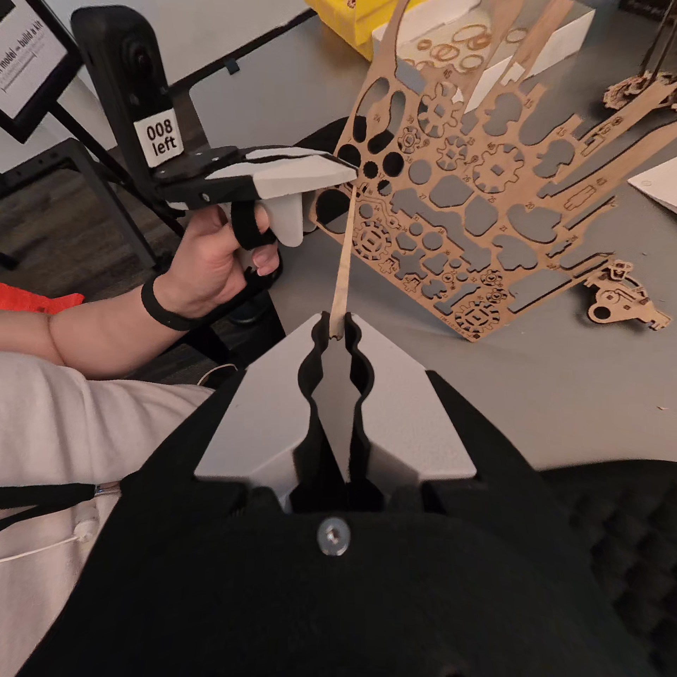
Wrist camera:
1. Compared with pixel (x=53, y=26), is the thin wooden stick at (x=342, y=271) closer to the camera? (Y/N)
Y.
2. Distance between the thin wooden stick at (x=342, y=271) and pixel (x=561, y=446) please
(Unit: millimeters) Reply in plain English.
Best guess: 188 mm.
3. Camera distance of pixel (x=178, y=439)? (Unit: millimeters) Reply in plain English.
Estimated at 72 mm.
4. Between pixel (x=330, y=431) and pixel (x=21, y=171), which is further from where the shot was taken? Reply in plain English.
Pixel (x=21, y=171) lies farther out.
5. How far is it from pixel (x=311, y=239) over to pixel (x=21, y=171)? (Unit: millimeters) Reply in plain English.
Just about 1624 mm.
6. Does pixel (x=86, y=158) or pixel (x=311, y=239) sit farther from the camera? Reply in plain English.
Pixel (x=86, y=158), by depth.
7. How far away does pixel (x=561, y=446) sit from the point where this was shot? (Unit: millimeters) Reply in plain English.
Approximately 192 mm.
